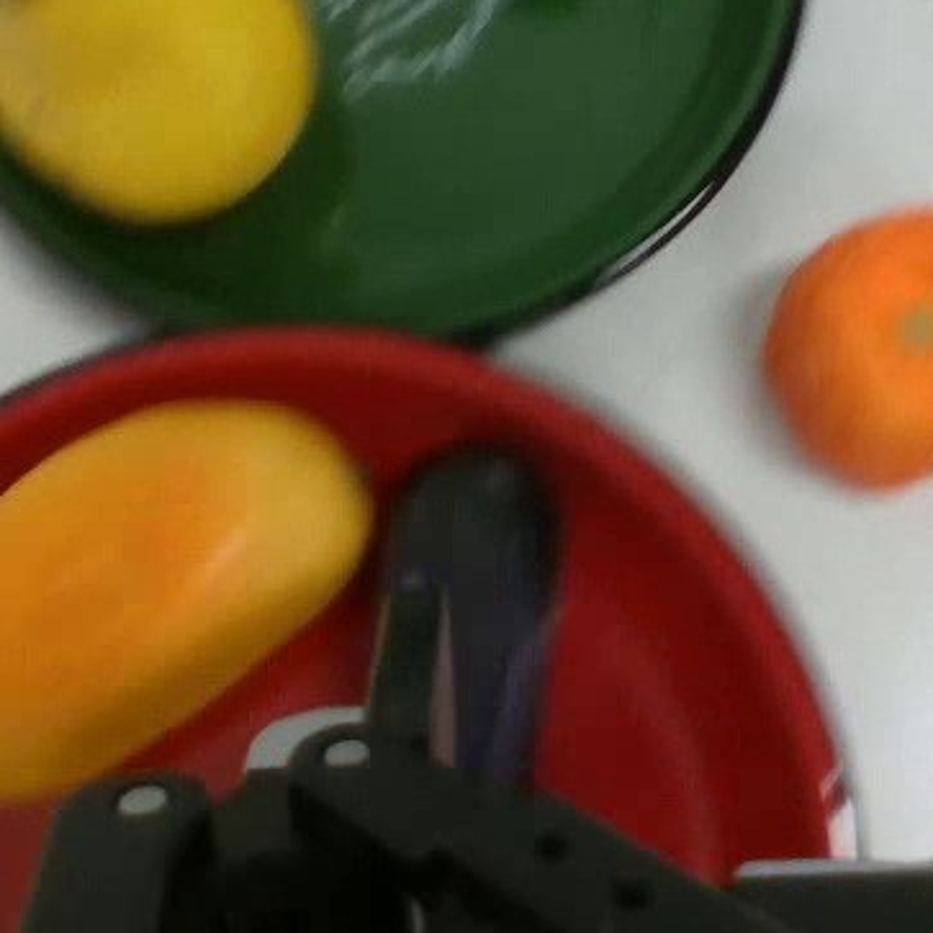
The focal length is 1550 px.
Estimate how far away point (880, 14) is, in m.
0.383
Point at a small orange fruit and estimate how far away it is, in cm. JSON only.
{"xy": [903, 335], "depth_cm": 31.6}
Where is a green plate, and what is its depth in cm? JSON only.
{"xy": [561, 3], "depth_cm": 38.1}
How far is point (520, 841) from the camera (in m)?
0.116
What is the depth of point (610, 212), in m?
0.365
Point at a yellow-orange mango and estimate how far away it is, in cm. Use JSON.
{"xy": [165, 548], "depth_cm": 31.1}
